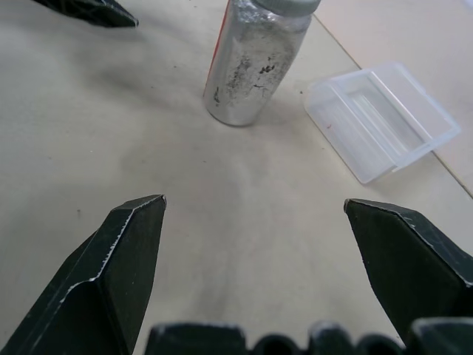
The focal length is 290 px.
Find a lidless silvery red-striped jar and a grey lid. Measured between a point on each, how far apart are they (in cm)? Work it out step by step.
Lidless silvery red-striped jar: pixel (261, 31), depth ≈ 17.8 cm
Grey lid: pixel (296, 10), depth ≈ 16.8 cm
Offset across the image ≈ 2.1 cm
Depth offset = 17.8 - 16.8 = 1.0 cm
Distance = √(offset across the image² + depth offset²) = √(2.1² + 1.0²) = 2.3 cm
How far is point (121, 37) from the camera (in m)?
0.26
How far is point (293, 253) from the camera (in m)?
0.20
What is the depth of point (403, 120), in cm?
30.4
